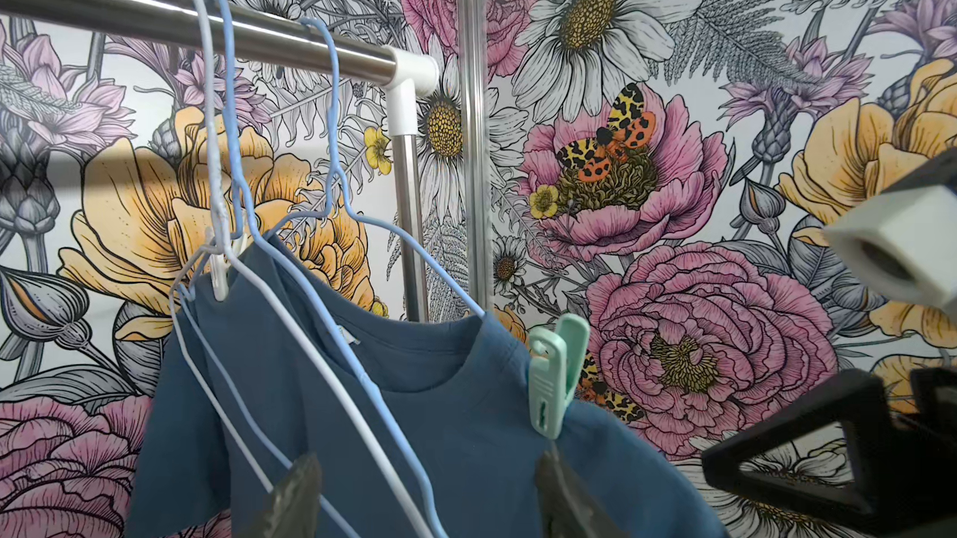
Is the mint green clothespin to the gripper's left or to its right? right
Lateral shift needed to align the end effector with the dark navy cloth t-shirt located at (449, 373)? 0.9 cm to the right
What depth does the camera see the mint green clothespin at? approximately 13.0 cm
